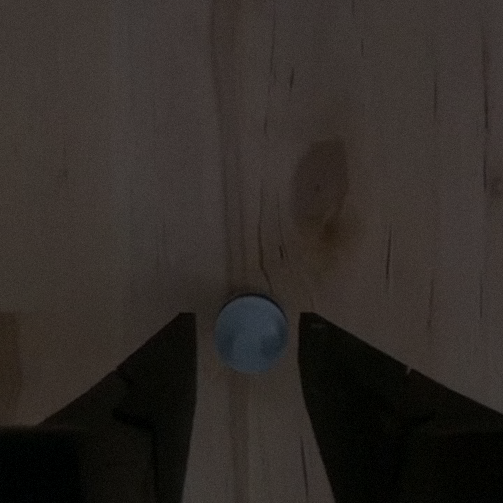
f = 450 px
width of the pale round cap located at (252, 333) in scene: 1.6 cm.
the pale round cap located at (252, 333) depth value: 9.8 cm.
